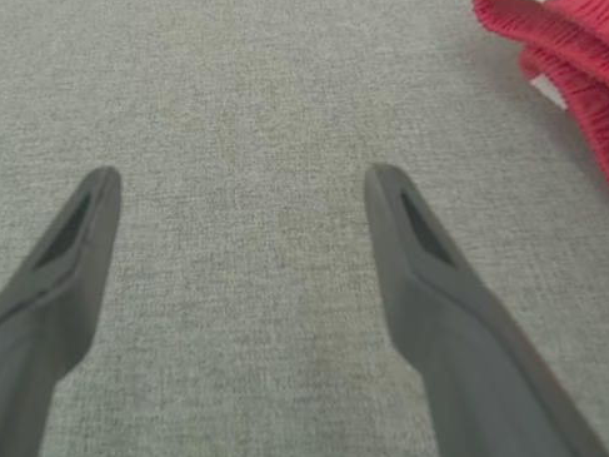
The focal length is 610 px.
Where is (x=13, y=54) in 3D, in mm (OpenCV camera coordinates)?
(-132, -78, 256)

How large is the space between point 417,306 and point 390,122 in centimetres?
14.2

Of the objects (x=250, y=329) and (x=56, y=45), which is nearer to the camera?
(x=250, y=329)

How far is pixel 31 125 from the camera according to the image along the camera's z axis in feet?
0.739

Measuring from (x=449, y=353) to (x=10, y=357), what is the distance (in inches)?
2.18

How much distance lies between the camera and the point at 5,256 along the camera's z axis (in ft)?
0.621

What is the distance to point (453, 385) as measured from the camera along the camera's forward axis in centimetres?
8.2

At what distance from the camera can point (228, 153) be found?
214 mm

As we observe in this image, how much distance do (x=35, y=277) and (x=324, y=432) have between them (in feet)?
0.336

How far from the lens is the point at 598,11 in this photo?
18.5 cm

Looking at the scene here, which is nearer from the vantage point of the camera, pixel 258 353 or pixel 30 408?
pixel 30 408

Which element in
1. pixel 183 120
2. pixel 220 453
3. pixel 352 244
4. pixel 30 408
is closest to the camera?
pixel 30 408

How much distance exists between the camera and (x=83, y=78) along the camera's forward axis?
24.3 centimetres

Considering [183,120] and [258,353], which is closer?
[258,353]

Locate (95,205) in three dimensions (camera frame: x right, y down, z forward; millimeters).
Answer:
(-34, -4, 95)

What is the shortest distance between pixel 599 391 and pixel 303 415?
7.7cm

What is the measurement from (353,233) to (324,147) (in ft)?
0.122

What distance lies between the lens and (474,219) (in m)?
0.198

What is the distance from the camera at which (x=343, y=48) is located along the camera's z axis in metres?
0.251

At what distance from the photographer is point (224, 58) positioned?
24.8 centimetres

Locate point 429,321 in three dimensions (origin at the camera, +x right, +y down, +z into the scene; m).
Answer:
(0.017, 0.013, 0.089)

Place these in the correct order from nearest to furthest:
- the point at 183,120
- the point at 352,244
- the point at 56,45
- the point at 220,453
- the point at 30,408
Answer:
the point at 30,408 < the point at 220,453 < the point at 352,244 < the point at 183,120 < the point at 56,45

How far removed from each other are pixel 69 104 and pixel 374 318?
0.146 m
